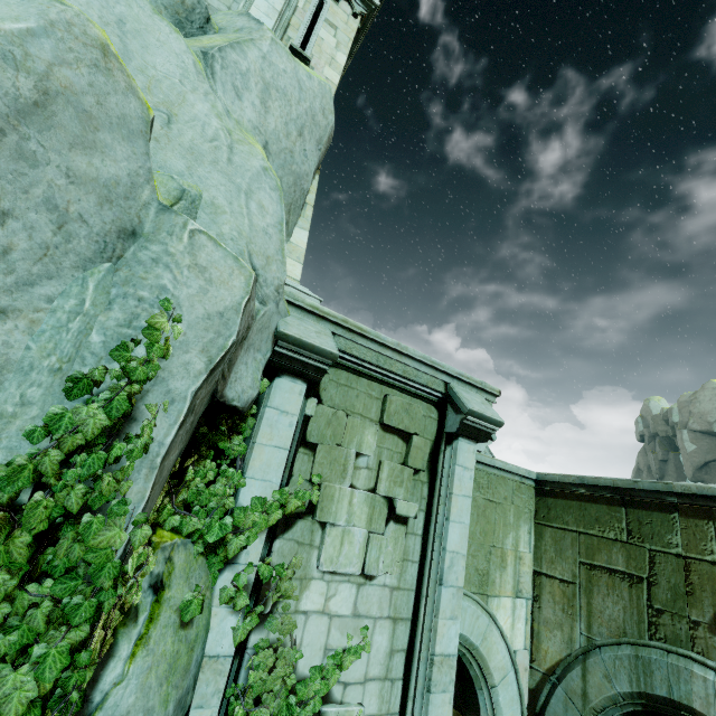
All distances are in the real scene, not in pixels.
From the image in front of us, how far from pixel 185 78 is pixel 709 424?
46.7 m

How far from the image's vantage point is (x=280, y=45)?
5.73 meters

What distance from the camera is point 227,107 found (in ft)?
15.5

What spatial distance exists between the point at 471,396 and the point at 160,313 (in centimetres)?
552

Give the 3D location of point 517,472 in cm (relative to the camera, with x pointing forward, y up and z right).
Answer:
(786, -252, 350)

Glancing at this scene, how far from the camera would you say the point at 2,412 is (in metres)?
2.20

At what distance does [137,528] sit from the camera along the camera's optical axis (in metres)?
2.23

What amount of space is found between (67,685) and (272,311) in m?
3.64

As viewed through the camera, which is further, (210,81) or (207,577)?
(210,81)

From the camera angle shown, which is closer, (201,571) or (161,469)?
(161,469)

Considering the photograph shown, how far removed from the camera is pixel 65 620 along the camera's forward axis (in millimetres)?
2037

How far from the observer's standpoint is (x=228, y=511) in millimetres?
4348

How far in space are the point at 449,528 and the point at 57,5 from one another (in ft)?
23.4

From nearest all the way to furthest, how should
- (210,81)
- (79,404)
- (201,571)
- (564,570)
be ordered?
1. (79,404)
2. (201,571)
3. (210,81)
4. (564,570)

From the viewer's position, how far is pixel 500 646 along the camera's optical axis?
21.7 ft

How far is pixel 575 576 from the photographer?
6.92 m

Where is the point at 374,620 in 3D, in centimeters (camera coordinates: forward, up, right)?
(534, -392, 24)

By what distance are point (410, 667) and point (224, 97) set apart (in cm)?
847

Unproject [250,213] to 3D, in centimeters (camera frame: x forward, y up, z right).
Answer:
(442, 179, -133)

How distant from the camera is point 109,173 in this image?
2.69 meters

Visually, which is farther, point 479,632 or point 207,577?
point 479,632

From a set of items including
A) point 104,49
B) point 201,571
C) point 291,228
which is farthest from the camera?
point 291,228

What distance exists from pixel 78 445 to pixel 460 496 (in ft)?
18.2
